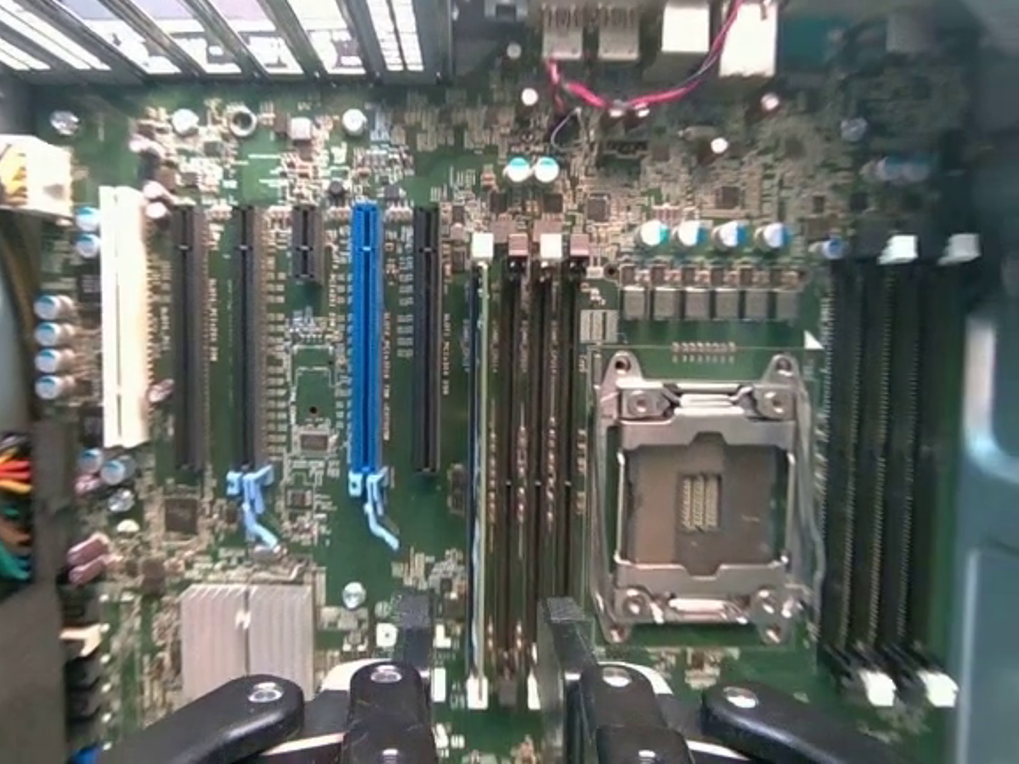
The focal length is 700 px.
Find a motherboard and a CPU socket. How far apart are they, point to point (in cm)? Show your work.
Motherboard: pixel (484, 345), depth ≈ 23.4 cm
CPU socket: pixel (696, 544), depth ≈ 24.3 cm
Difference across the image ≈ 10.3 cm
Depth difference = 24.3 - 23.4 = 0.9 cm
Total distance = √(difference across the image² + depth difference²) = √(10.3² + 0.9²) = 10.3 cm
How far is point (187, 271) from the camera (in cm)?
23.4
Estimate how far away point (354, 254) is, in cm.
23.2
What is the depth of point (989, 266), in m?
0.231
